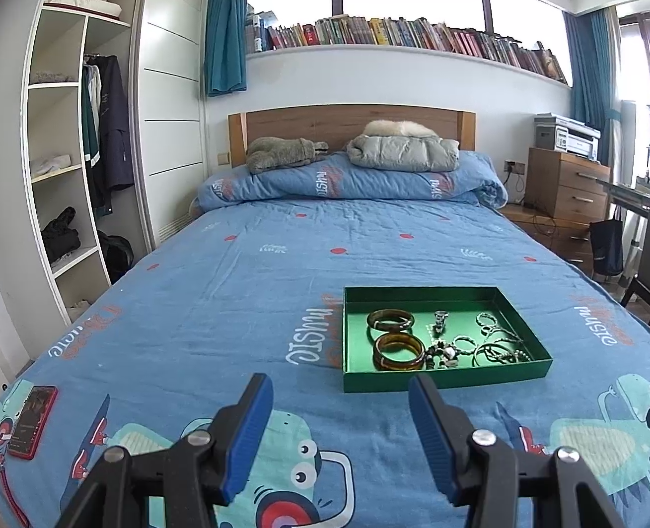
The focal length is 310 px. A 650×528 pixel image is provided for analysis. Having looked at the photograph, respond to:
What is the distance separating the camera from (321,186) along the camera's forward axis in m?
1.41

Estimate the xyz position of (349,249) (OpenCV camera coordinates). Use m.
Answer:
(0.065, -0.039, 0.807)

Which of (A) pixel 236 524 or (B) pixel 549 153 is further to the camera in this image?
(B) pixel 549 153

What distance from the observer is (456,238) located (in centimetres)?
91.1

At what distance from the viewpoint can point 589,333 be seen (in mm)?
402

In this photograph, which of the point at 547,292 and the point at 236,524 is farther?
the point at 547,292

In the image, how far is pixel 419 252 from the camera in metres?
0.78

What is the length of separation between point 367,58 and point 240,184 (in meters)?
1.15

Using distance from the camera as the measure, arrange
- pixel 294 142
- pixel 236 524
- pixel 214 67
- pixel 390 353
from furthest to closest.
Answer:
pixel 214 67, pixel 294 142, pixel 390 353, pixel 236 524

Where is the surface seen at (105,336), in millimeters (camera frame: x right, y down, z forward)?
(-453, 131, 492)

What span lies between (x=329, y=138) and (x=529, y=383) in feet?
5.73

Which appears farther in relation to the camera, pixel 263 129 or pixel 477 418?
pixel 263 129

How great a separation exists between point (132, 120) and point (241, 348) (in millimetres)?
1393

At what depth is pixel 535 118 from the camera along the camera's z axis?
5.196 ft

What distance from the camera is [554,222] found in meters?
1.47

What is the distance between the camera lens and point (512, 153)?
1716 millimetres

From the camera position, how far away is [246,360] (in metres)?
0.42

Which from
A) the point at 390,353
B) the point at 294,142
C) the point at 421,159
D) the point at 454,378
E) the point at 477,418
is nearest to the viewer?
the point at 477,418

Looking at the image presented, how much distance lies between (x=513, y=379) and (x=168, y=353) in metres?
0.53

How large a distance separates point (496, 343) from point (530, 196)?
6.055 feet

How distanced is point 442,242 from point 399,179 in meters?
0.61

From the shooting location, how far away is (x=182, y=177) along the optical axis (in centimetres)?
166.2

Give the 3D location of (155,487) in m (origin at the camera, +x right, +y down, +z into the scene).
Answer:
(-0.049, 0.060, 0.058)
